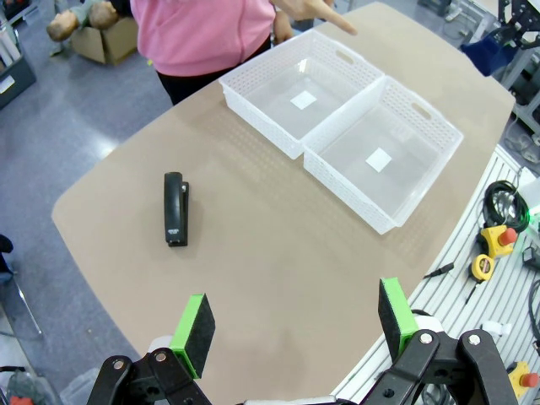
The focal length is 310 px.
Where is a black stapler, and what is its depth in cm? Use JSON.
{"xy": [177, 189], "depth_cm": 47.9}
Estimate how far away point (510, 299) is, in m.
0.613
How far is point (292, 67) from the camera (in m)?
0.679
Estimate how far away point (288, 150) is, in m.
0.559
